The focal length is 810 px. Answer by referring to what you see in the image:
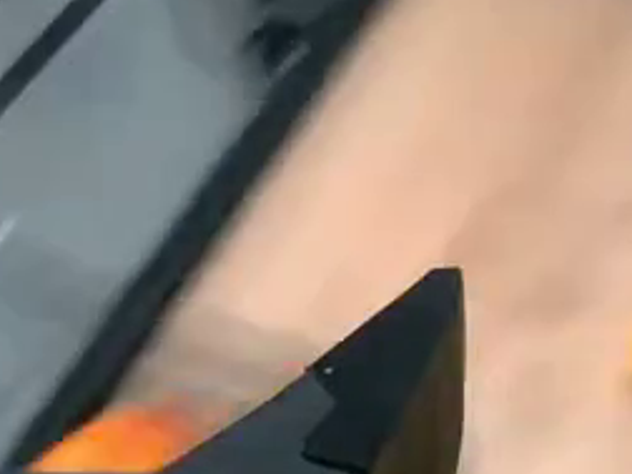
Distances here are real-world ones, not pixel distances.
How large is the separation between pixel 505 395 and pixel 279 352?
0.114m

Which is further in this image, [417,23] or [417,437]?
[417,23]

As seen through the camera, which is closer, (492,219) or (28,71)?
(492,219)

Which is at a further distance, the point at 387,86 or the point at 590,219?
the point at 387,86

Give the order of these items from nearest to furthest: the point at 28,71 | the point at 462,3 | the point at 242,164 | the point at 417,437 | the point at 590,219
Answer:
the point at 417,437, the point at 590,219, the point at 242,164, the point at 462,3, the point at 28,71

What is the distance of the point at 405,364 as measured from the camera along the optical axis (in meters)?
0.079

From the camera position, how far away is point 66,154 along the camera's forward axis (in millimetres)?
1677

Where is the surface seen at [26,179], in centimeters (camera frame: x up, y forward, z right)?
(11.3, 167.5, -53.1)

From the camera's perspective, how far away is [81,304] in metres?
1.498

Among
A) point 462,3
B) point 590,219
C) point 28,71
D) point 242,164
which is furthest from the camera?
point 28,71

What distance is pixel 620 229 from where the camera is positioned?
39.9 cm

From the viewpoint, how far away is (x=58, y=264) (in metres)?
1.554

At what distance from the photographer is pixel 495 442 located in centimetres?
36.9

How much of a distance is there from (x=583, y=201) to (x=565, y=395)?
10.4 centimetres

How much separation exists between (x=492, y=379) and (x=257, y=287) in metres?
0.133

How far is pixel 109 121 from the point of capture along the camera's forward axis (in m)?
1.694

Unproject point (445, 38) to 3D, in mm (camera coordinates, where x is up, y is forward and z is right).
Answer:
(121, 487, 79)

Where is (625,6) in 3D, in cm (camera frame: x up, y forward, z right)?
(14.1, 46.4, 18.8)

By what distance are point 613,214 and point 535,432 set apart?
4.75 inches

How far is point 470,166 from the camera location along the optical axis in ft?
1.443

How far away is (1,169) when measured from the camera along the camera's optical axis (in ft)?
5.584

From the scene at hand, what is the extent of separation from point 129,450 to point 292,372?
0.287ft

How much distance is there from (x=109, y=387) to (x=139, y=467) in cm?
8.5
